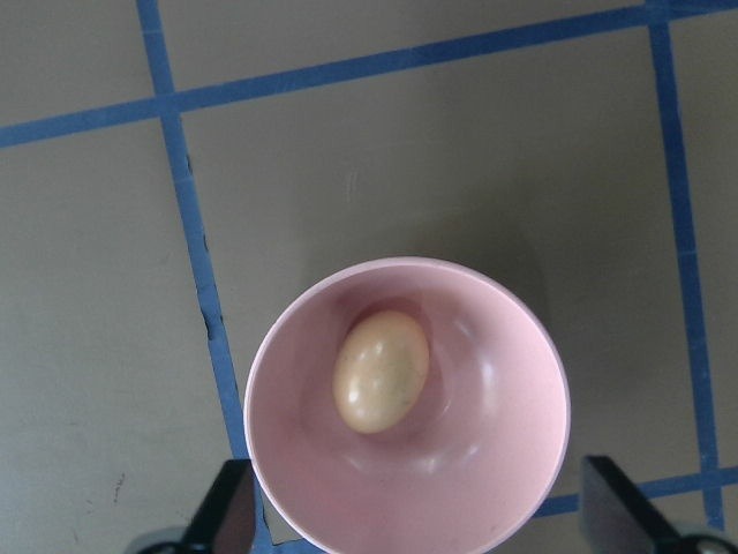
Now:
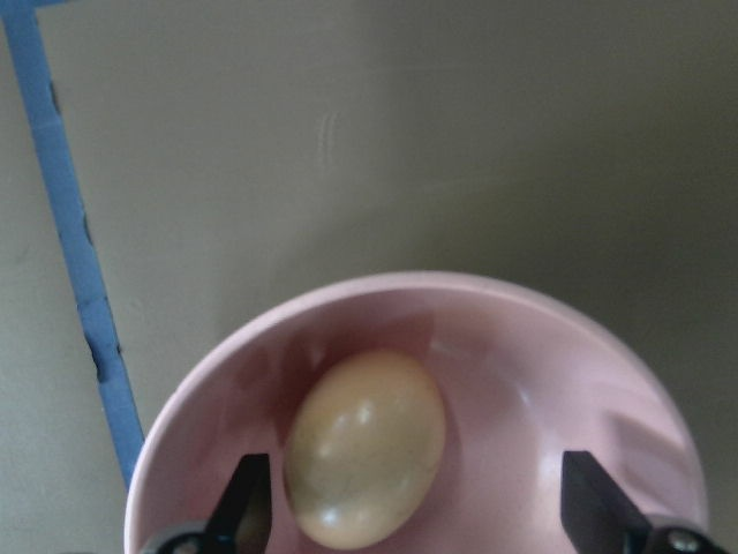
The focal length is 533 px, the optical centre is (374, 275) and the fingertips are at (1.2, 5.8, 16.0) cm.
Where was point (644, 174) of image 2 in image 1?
[551, 204]
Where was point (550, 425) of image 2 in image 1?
[490, 357]
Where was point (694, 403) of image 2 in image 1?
[590, 352]
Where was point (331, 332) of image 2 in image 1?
[356, 300]
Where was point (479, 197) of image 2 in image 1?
[445, 220]
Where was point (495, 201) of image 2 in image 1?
[455, 222]
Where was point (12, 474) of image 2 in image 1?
[148, 401]
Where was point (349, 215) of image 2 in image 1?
[366, 232]
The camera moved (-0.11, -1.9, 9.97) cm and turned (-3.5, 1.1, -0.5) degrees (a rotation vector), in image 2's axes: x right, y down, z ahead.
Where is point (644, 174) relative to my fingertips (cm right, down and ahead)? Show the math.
Match in image 1: (551, 204)
Lens distortion: small
With the camera's turn undone = (551, 204) rotated by (3.5, -1.1, 0.5) degrees = (542, 173)
Shift in x = 542 - 644 = -102 px
Pixels from centre = 542 - 374 = 168 px
Depth = (focal length × move right - pixels from centre × move ahead) / shift = (533 × (-0.11) - 168 × 9.97) / (-102) = (-58.63 - 1674.96) / (-102) = -1733.59 / (-102) = 17.0 cm
Right of the camera = (x - centre x) × depth / focal length = (644 - 374) × 17.0 / 533 = 8.6 cm
Down from the camera = (y - centre y) × depth / focal length = (174 - 275) × 17.0 / 533 = -3.2 cm
Offset = (right, down, depth) - fingertips = (8.6, -3.2, 17.0) - (1.2, 5.8, 16.0) = (7.4, -9.0, 1.0) cm
Would closing now pinch that exact spot? no
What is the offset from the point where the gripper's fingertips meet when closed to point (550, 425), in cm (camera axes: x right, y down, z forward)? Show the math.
Match in image 1: (490, 357)
Lens distortion: small
With the camera's turn undone = (490, 357) rotated by (3.5, -1.1, 0.5) degrees = (478, 325)
Shift in y = 325 - 425 = -100 px
Pixels from centre = 325 - 275 = 50 px
Depth = (focal length × move down - pixels from centre × move ahead) / shift = (533 × (-1.9) - 50 × 9.97) / (-100) = (-1012.7 - 498.5) / (-100) = -1511.2 / (-100) = 15.1 cm
Right of the camera = (x - centre x) × depth / focal length = (550 - 374) × 15.1 / 533 = 5.0 cm
Down from the camera = (y - centre y) × depth / focal length = (425 - 275) × 15.1 / 533 = 4.2 cm
Offset = (right, down, depth) - fingertips = (5.0, 4.2, 15.1) - (1.2, 5.8, 16.0) = (3.8, -1.6, -0.9) cm
Would closing now pinch that exact spot? maybe
